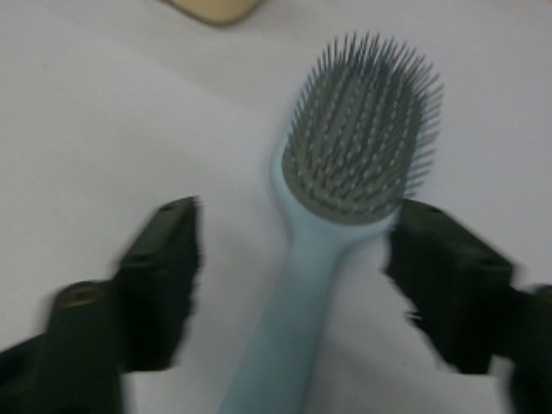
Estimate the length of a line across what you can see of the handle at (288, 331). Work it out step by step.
Actual span ≈ 2.6 cm
Opposite edges: (261, 319), (316, 343)
Apparent span = √((316 − 261)² + (343 − 319)²) = 60 px
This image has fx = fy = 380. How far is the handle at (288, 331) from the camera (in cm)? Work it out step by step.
Distance from the camera = focal length × actual span / apparent span = 380 × 2.6 / 60 = 16.5 cm
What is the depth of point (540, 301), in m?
0.063
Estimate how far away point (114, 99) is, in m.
0.213
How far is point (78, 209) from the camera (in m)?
0.182
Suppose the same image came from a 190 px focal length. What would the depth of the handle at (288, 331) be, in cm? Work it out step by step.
Distance from the camera = focal length × actual span / apparent span = 190 × 2.6 / 60 = 8.2 cm
